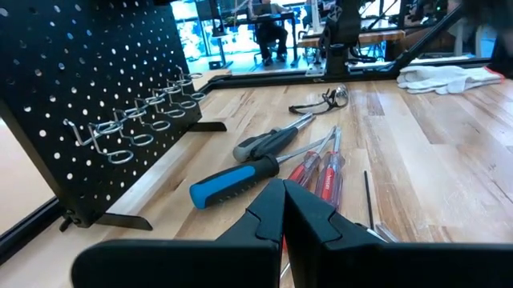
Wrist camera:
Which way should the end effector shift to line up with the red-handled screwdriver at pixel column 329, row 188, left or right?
Right
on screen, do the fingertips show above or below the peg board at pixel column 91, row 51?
Below
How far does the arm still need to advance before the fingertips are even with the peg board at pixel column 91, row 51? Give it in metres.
0.220 m
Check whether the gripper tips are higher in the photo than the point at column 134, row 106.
No
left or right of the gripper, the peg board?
Left
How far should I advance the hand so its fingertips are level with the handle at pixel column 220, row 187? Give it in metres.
0.193 m
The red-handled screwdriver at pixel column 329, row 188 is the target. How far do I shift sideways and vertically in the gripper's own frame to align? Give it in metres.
0.077 m to the right / 0.104 m down
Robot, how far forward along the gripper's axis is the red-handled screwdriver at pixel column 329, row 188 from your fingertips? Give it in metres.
0.189 m
